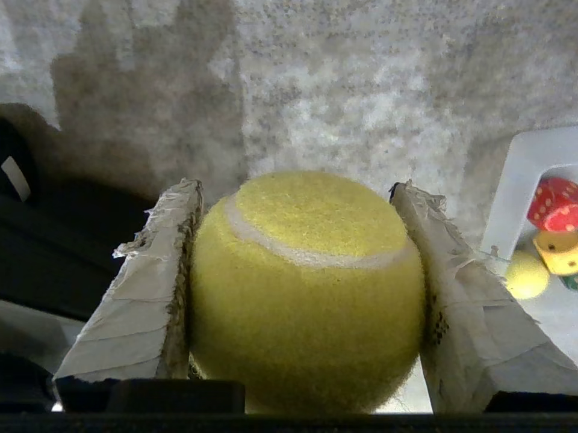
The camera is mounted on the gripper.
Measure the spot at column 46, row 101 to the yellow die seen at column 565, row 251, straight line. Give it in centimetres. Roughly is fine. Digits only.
64
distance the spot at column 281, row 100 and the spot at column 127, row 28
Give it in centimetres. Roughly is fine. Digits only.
17
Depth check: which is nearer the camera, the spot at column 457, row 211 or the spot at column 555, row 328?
spot at column 457, row 211
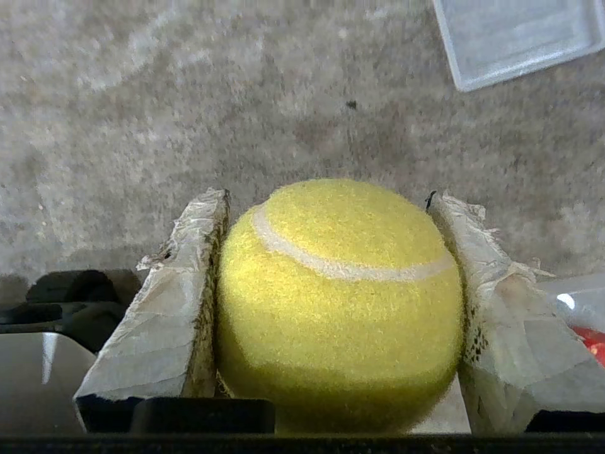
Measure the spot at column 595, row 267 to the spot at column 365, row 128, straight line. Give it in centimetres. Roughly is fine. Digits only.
35
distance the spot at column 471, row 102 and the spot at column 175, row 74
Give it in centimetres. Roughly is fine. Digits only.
39
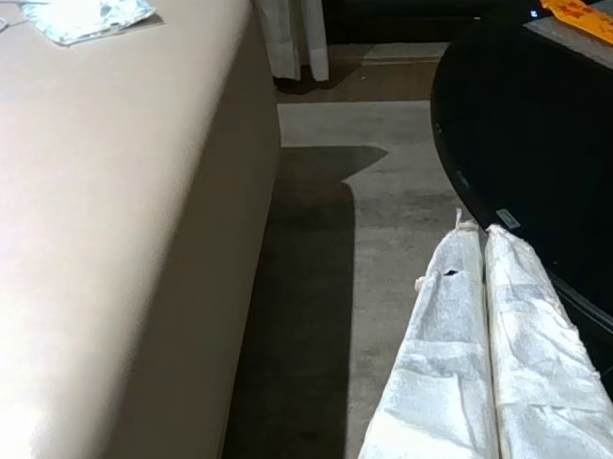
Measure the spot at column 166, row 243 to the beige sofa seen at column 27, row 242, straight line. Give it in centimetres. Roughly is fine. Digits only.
10
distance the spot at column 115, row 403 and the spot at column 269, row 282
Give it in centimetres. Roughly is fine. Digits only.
66
